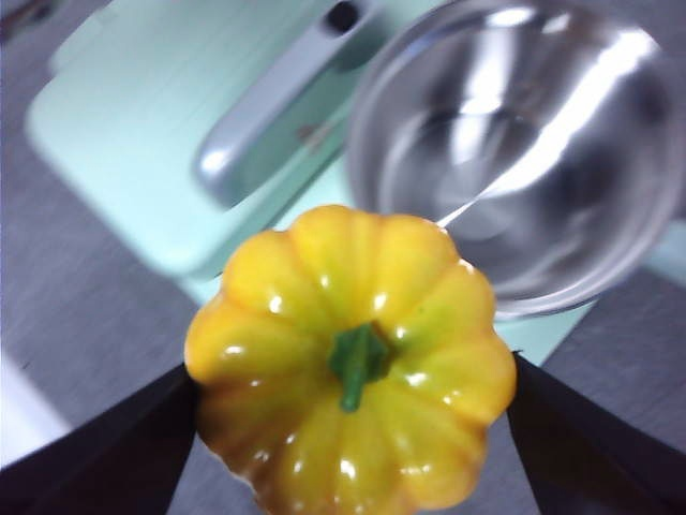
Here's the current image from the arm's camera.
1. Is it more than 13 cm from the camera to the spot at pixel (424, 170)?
yes
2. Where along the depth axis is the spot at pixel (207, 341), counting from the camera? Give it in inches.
4.2 in
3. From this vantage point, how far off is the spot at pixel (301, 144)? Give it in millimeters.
291 mm
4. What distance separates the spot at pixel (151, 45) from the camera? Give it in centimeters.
31.2 cm
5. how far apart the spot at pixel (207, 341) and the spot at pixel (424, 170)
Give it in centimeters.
22.5 cm
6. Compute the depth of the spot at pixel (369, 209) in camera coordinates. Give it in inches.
9.2 in
